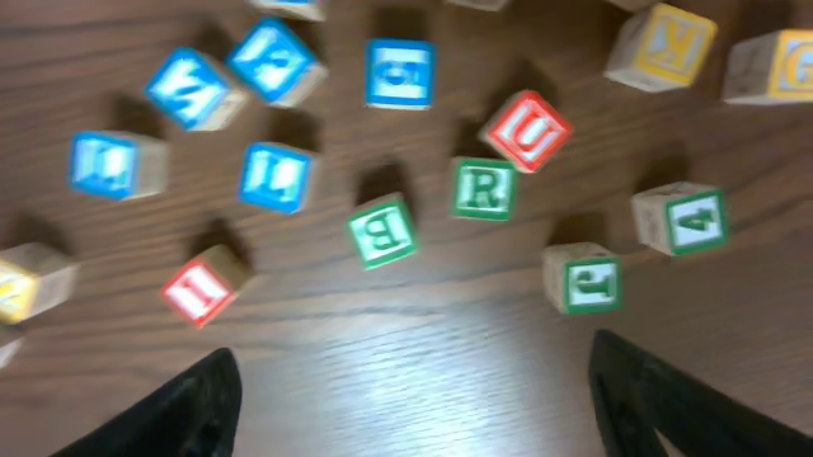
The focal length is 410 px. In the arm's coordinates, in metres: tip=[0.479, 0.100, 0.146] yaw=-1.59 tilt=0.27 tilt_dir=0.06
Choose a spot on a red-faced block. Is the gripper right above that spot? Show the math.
Red-faced block: at (210, 279)
Where the gripper would land: (408, 256)
Offset right in the picture ≈ -0.107 m
Offset up in the picture ≈ -0.014 m
Picture right, in the arm's axes = (cos(yaw), sin(yaw)) = (cos(-1.59), sin(-1.59)) = (-0.019, -1.000)
Picture up, in the arm's axes = (-sin(yaw), cos(yaw)) = (1.000, -0.019)
Move = offset right × picture right + offset up × picture up = -0.107 × (-0.019, -1.000) + (-0.014) × (1.000, -0.019) = (-0.012, 0.107) m
Goal = tip + move = (0.479, 0.100) + (-0.012, 0.107) = (0.467, 0.207) m
Length of the move = √((-0.012)² + 0.107²) = 0.108 m
Lined up (within 0.02 m)? 0.108 ≥ 0.02, so no
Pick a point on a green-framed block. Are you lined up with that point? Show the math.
Green-framed block: at (487, 177)
Where the gripper would land: (408, 256)
Offset right in the picture ≈ 0.039 m
Offset up in the picture ≈ 0.042 m
Picture right, in the arm's axes = (cos(yaw), sin(yaw)) = (cos(-1.59), sin(-1.59)) = (-0.019, -1.000)
Picture up, in the arm's axes = (-sin(yaw), cos(yaw)) = (1.000, -0.019)
Move = offset right × picture right + offset up × picture up = 0.039 × (-0.019, -1.000) + 0.042 × (1.000, -0.019) = (0.041, -0.040) m
Goal = tip + move = (0.479, 0.100) + (0.041, -0.040) = (0.520, 0.060) m
Length of the move = √(0.041² + (-0.040)²) = 0.057 m
Lined up (within 0.02 m)? 0.057 ≥ 0.02, so no
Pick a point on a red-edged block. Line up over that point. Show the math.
Red-edged block: at (526, 132)
Where the gripper would land: (408, 256)
Offset right in the picture ≈ 0.058 m
Offset up in the picture ≈ 0.064 m
Picture right, in the arm's axes = (cos(yaw), sin(yaw)) = (cos(-1.59), sin(-1.59)) = (-0.019, -1.000)
Picture up, in the arm's axes = (-sin(yaw), cos(yaw)) = (1.000, -0.019)
Move = offset right × picture right + offset up × picture up = 0.058 × (-0.019, -1.000) + 0.064 × (1.000, -0.019) = (0.063, -0.059) m
Goal = tip + move = (0.479, 0.100) + (0.063, -0.059) = (0.542, 0.041) m
Length of the move = √(0.063² + (-0.059)²) = 0.086 m
Lined up already (within 0.02 m)? 0.086 ≥ 0.02, so no
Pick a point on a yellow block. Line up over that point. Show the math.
Yellow block: at (678, 36)
Where the gripper would land: (408, 256)
Offset right in the picture ≈ 0.127 m
Offset up in the picture ≈ 0.109 m
Picture right, in the arm's axes = (cos(yaw), sin(yaw)) = (cos(-1.59), sin(-1.59)) = (-0.019, -1.000)
Picture up, in the arm's axes = (-sin(yaw), cos(yaw)) = (1.000, -0.019)
Move = offset right × picture right + offset up × picture up = 0.127 × (-0.019, -1.000) + 0.109 × (1.000, -0.019) = (0.107, -0.129) m
Goal = tip + move = (0.479, 0.100) + (0.107, -0.129) = (0.586, -0.029) m
Length of the move = √(0.107² + (-0.129)²) = 0.168 m
Lined up already (within 0.02 m)? 0.168 ≥ 0.02, so no
